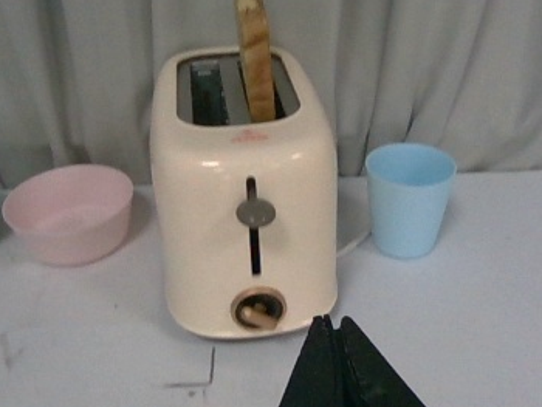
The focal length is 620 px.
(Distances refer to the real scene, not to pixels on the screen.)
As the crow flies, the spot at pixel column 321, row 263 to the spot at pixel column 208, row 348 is 4 inches.
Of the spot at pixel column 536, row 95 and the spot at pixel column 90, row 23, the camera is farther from the spot at pixel column 536, row 95.
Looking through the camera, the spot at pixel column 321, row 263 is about 18 inches away.
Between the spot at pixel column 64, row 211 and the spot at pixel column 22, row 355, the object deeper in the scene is the spot at pixel column 64, row 211.
